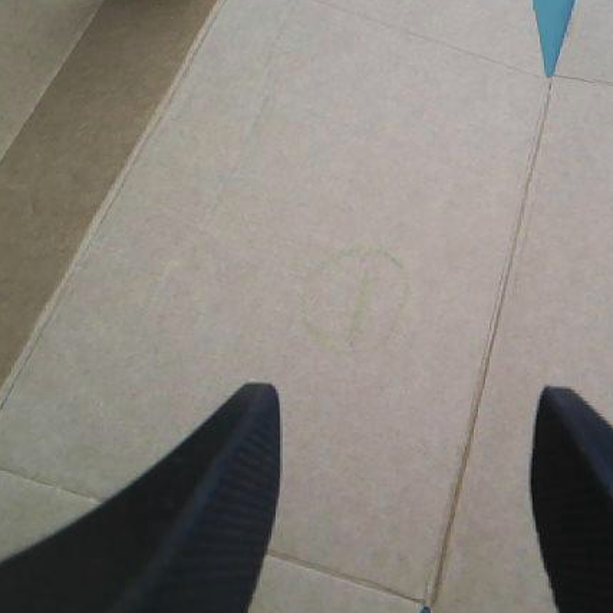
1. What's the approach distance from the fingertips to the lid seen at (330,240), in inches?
9
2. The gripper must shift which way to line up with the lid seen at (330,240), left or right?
left
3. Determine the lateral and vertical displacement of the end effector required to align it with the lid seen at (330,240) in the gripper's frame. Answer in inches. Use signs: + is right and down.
-1, 2
